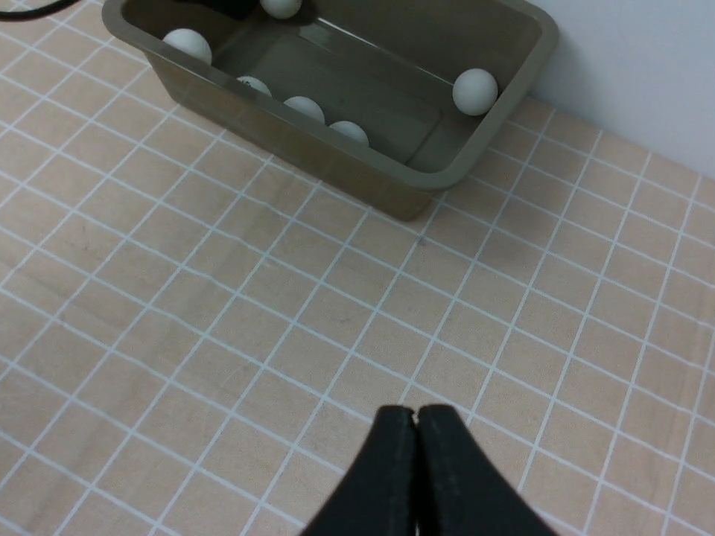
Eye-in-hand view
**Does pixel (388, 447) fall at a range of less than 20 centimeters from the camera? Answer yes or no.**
Yes.

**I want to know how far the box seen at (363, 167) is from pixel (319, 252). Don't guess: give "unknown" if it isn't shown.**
About 7.8 centimeters, straight-line.

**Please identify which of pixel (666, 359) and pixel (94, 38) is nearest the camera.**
Pixel (666, 359) is the nearer one.

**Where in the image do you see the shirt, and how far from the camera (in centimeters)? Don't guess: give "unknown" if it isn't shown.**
unknown

